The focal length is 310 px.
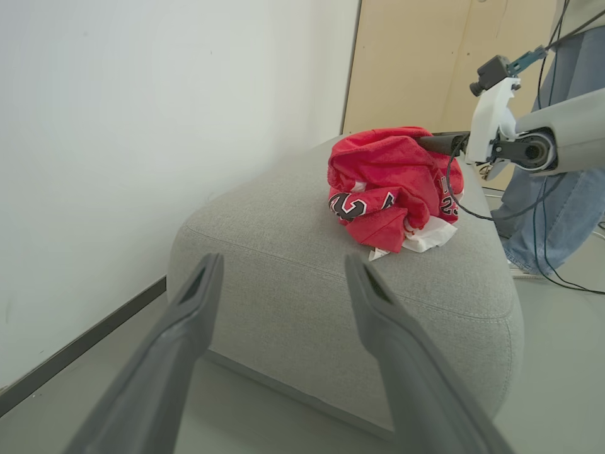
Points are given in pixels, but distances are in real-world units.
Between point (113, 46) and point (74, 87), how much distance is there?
122 mm

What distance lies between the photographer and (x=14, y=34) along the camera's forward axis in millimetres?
446

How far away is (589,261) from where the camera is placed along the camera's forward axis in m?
1.27

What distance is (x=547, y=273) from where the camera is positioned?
109.3cm

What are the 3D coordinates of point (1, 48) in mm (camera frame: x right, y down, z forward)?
(-461, -275, 435)

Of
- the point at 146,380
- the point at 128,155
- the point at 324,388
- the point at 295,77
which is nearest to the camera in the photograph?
the point at 146,380

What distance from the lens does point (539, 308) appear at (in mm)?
960

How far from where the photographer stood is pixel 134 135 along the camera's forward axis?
0.69 metres

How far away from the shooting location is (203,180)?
3.105ft

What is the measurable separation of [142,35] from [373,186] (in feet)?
1.97

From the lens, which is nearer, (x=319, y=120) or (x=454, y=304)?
(x=454, y=304)

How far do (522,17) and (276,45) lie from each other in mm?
1434

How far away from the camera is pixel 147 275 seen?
829 mm

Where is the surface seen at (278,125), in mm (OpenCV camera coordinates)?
(-103, -432, 1314)

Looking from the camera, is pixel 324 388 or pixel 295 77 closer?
pixel 324 388

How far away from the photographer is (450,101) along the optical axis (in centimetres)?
191.1

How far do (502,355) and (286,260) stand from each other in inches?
12.50

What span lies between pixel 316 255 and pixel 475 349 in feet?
0.80

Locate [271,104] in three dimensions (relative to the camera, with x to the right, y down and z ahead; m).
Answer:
(-0.123, -0.481, 1.215)

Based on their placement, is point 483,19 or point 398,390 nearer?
point 398,390

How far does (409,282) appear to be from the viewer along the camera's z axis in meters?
0.43

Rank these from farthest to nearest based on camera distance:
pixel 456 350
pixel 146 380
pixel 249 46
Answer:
1. pixel 249 46
2. pixel 456 350
3. pixel 146 380

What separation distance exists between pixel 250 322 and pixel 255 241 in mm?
135
